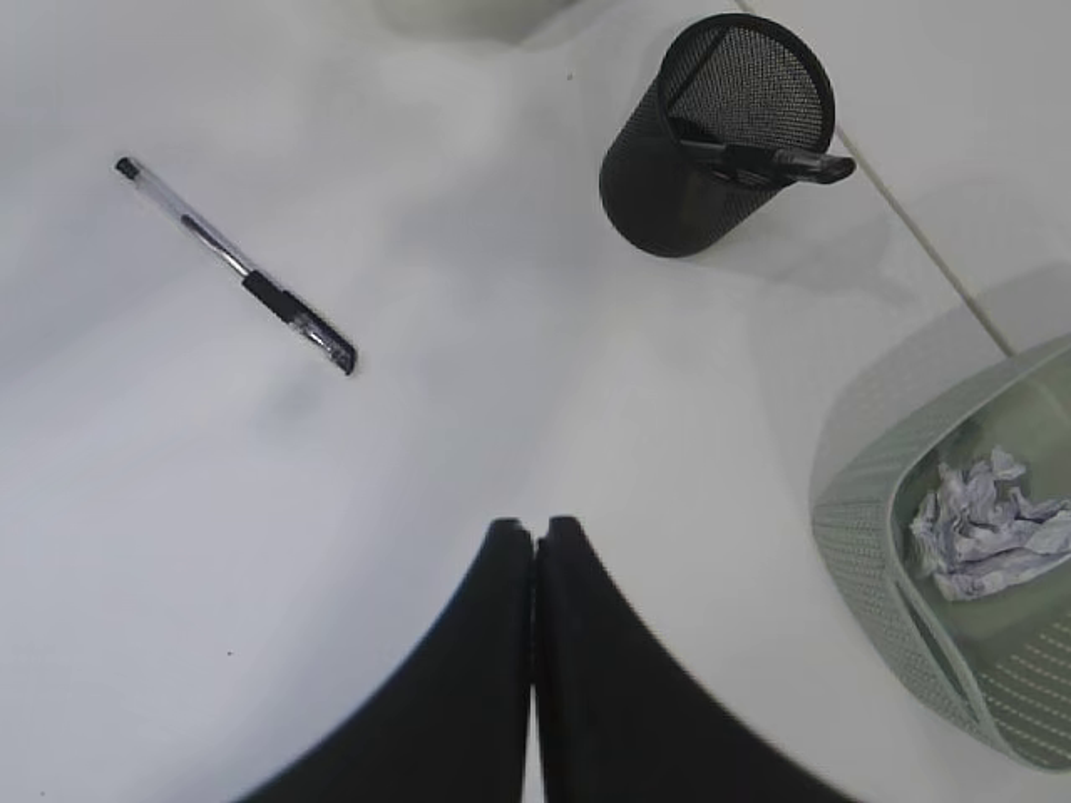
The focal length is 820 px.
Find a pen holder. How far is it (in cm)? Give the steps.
Location: (738, 82)
Endpoints: (615, 224), (804, 44)
Apparent size = √((804 − 615)² + (224 − 44)²) = 261 px
Actual size ≈ 12.5 cm
Depth = focal length × actual size / apparent size = 820 × 12.5 / 261 = 39.3 cm
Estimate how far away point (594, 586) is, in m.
0.095
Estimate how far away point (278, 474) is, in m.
0.401
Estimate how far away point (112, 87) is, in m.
0.422
